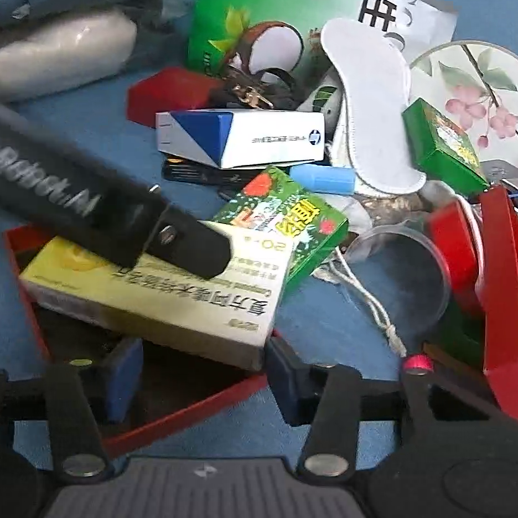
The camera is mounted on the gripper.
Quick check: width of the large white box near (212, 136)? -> Around 3.3 cm
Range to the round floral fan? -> Around 33.1 cm
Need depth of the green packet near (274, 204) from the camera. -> Around 23.0 cm
